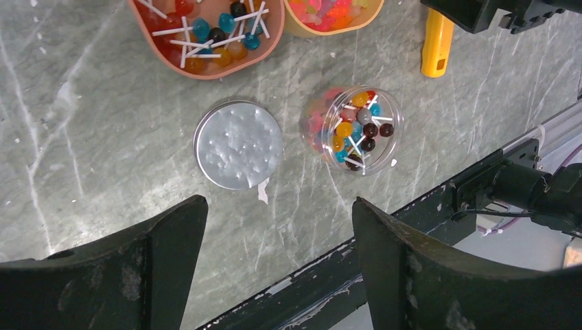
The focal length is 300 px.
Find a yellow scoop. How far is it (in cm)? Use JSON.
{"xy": [439, 25], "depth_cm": 31.1}
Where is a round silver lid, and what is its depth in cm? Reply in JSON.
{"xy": [237, 135], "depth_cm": 27.2}
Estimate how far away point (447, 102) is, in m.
0.390
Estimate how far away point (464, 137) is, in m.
0.425
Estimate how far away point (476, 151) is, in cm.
44.8
